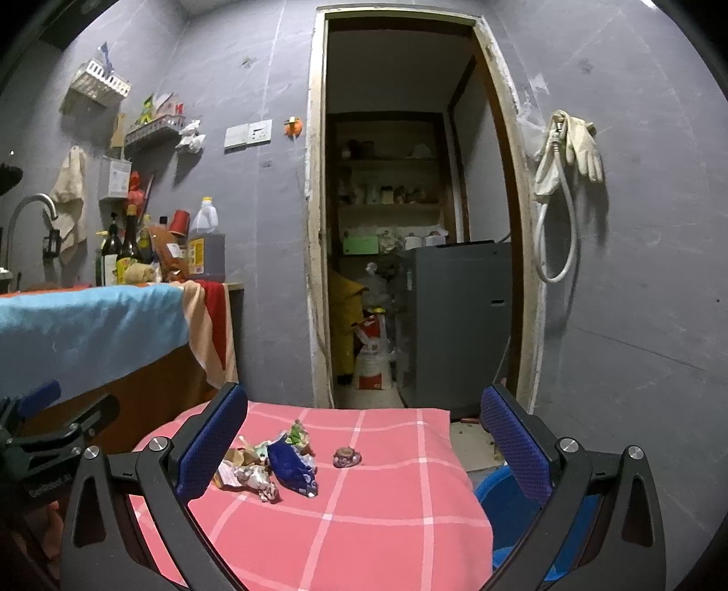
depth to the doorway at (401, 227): 207.0 cm.
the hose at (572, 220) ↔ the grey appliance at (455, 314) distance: 65.7 cm.
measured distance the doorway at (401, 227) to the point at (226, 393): 209.7 cm.
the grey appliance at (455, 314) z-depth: 117.8 cm.
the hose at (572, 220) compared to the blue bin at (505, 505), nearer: The blue bin.
